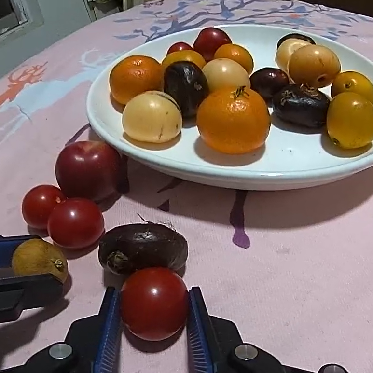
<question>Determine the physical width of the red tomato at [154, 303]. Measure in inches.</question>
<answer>1.1 in</answer>
